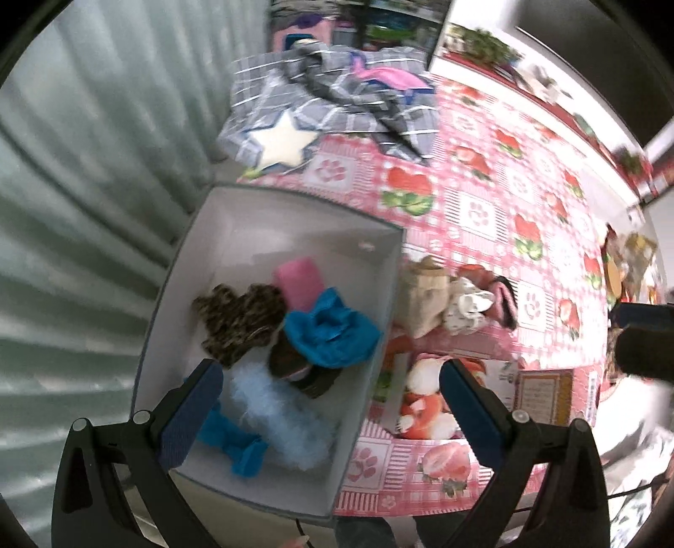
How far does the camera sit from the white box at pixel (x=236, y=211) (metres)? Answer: 0.276 m
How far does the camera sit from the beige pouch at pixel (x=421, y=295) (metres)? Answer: 0.248 m
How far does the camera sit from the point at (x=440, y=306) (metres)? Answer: 0.254 m
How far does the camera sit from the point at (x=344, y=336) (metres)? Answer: 0.221 m
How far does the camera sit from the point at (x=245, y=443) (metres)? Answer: 0.236 m
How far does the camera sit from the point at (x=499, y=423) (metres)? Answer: 0.061 m
